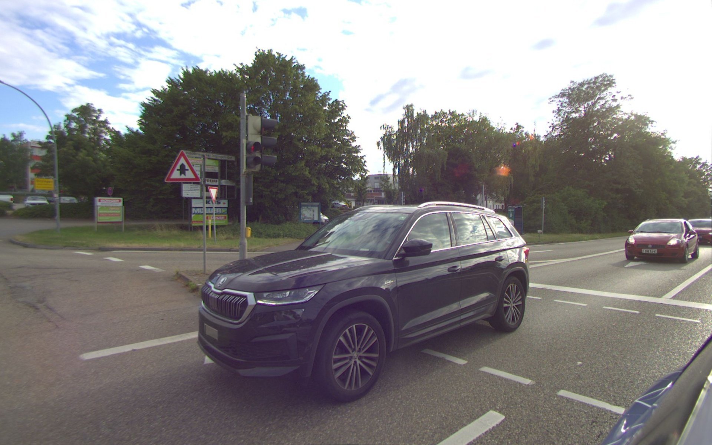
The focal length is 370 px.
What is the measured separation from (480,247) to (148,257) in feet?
39.8

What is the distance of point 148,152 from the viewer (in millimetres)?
23914

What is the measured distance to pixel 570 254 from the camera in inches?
579

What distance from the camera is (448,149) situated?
4644 cm

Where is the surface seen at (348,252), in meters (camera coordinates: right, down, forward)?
(-0.03, 0.33, 3.68)

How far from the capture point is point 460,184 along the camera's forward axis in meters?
45.9

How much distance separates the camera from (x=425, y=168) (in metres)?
41.6

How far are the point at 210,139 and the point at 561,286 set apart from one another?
23.8m

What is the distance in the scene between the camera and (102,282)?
8429 mm

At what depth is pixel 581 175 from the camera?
4087cm

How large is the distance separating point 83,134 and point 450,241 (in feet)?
135

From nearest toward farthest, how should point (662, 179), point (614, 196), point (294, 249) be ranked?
point (294, 249)
point (614, 196)
point (662, 179)

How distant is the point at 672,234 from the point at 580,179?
37699mm

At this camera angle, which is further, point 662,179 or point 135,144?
point 662,179

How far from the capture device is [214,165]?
9.07 meters

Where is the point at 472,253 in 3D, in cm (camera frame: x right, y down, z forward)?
(140, 40, 426)

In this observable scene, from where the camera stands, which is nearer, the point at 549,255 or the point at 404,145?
the point at 549,255

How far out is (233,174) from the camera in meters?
26.6

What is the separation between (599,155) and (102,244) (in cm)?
4699

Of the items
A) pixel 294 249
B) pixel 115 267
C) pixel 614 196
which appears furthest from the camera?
pixel 614 196

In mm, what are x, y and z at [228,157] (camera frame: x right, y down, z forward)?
(-8810, -4199, 26379)

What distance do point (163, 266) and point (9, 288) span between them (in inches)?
139

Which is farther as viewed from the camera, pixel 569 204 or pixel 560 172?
pixel 560 172
